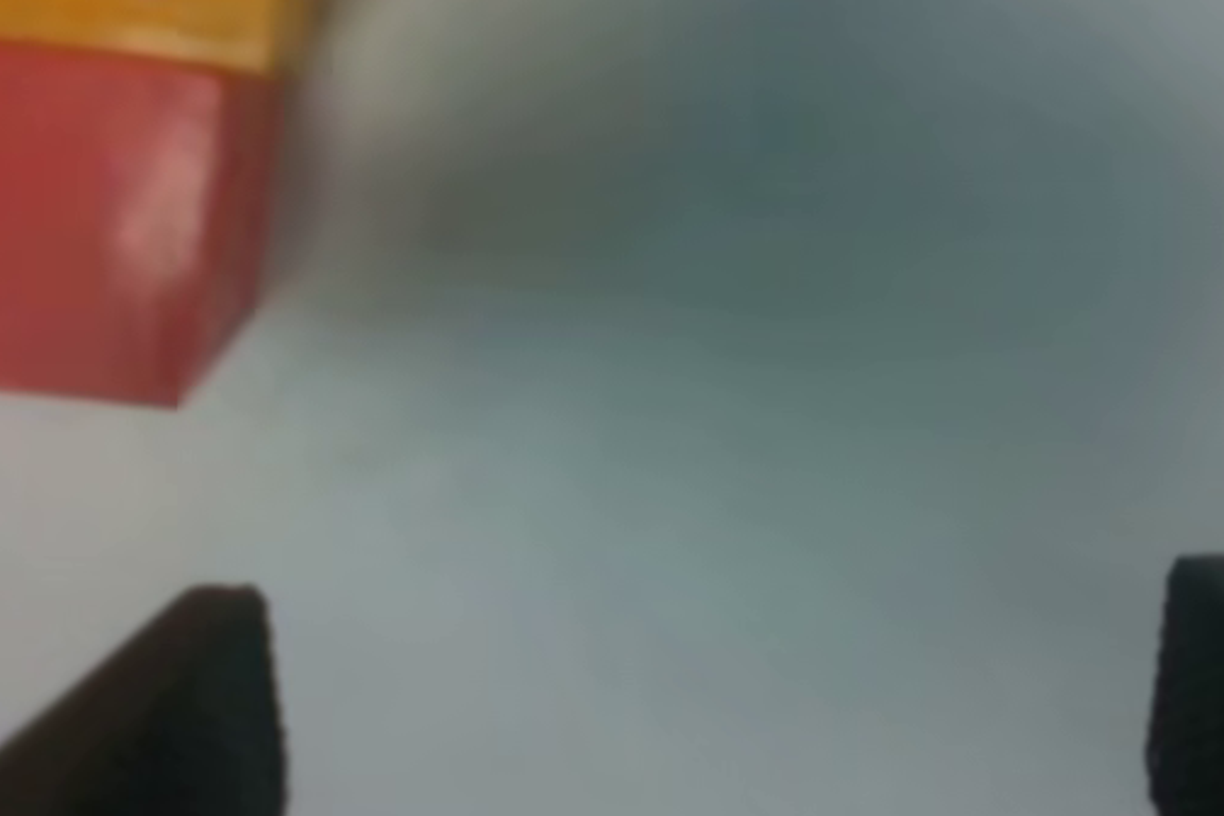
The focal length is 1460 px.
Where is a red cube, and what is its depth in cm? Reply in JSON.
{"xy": [139, 263], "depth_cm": 17.1}
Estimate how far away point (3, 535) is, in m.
0.196
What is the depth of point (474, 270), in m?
0.193
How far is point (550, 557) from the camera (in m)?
0.202
